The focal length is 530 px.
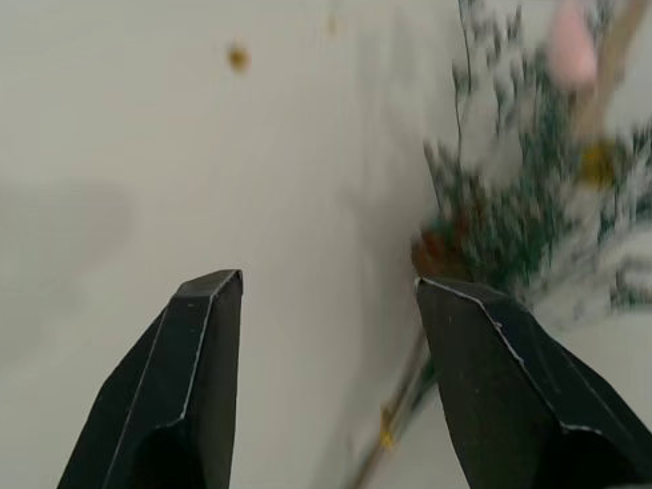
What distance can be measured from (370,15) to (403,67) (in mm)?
39

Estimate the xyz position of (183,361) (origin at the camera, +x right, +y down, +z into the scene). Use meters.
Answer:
(-0.018, 0.015, 0.067)

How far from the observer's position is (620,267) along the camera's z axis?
28.5 centimetres

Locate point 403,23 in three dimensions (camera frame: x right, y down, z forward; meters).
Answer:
(0.046, -0.132, 0.315)

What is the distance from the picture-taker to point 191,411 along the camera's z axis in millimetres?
62

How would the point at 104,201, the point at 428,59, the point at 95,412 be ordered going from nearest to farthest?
the point at 95,412
the point at 104,201
the point at 428,59

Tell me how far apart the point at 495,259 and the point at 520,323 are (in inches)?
6.48

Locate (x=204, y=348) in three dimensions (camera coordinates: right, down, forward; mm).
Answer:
(-16, 14, 70)

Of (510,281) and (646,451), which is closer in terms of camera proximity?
(646,451)

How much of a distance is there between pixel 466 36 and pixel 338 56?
0.083 m

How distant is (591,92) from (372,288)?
0.453 ft

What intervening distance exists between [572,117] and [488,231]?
6.9cm

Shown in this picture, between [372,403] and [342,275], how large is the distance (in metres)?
0.060

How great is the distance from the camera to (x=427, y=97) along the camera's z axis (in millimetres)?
301

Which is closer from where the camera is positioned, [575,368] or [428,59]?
[575,368]

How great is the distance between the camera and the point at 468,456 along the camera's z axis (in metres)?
0.084

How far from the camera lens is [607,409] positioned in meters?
0.066

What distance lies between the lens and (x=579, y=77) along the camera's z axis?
248 millimetres

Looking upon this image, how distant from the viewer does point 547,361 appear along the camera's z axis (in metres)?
0.071

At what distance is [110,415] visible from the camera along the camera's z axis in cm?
6.2

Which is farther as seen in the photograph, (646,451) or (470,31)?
(470,31)

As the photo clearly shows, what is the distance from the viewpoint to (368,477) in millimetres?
223

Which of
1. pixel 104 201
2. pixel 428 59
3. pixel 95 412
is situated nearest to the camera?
pixel 95 412
